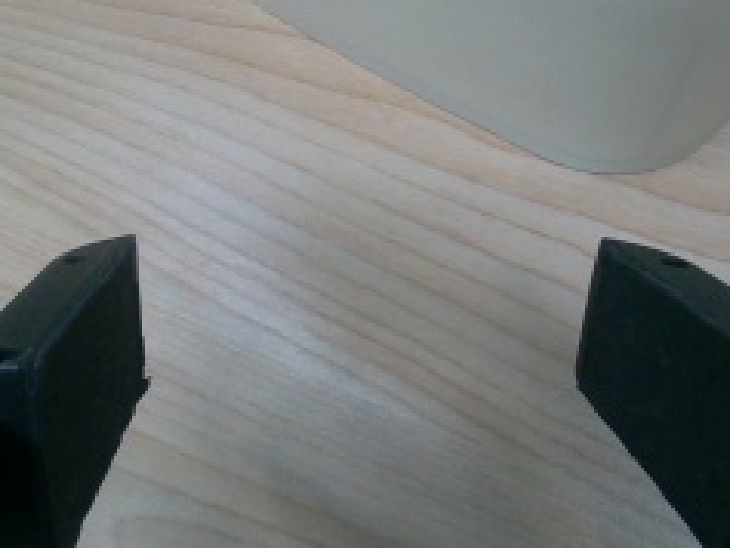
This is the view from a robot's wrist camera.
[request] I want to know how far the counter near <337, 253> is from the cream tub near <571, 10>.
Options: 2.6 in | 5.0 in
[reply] 2.6 in
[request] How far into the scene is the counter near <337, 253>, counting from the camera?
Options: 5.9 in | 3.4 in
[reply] 5.9 in
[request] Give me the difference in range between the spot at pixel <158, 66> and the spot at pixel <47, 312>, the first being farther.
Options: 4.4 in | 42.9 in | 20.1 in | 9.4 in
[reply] 4.4 in
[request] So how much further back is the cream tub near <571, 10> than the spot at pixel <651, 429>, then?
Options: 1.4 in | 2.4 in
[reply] 1.4 in
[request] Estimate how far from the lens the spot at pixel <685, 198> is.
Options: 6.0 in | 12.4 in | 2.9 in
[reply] 6.0 in
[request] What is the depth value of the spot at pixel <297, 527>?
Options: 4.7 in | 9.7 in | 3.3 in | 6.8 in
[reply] 4.7 in
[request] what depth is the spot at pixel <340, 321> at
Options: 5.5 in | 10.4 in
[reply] 5.5 in
